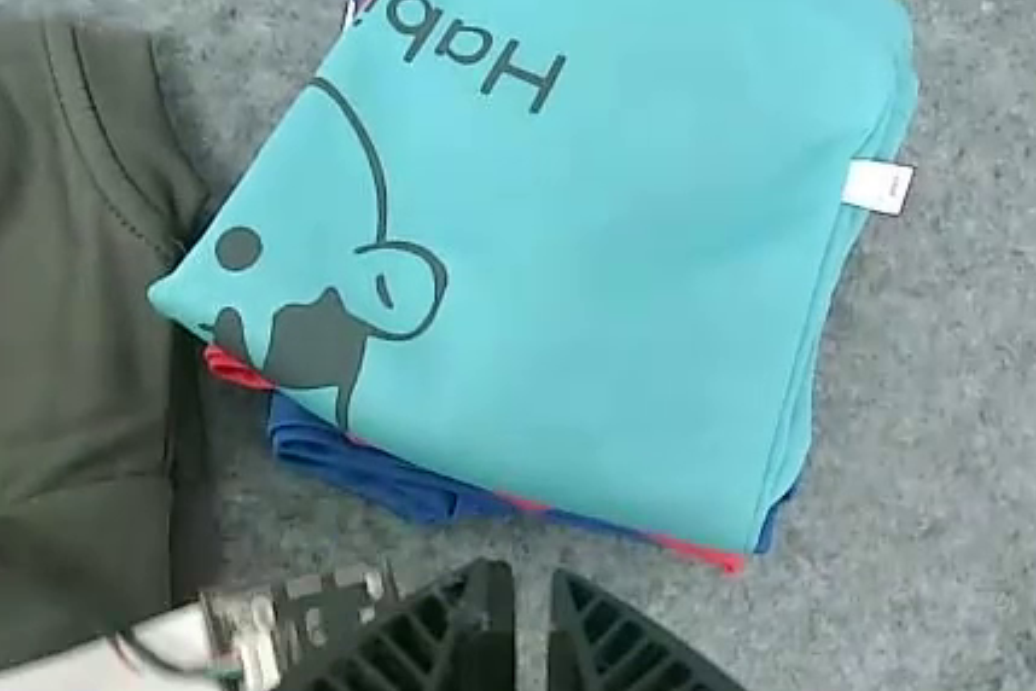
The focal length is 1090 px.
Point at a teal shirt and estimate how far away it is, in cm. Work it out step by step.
Position in the image: (597, 225)
Endpoints: (310, 80), (822, 326)
Size in the image = sqrt((822 - 310)^2 + (326 - 80)^2) = 568 px
Real size: about 13.5 cm
Depth = focal length * real size / size in the image = 1090 * 13.5 / 568 = 25.9 cm
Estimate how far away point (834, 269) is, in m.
0.260
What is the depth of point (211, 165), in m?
0.297
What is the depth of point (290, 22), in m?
0.308
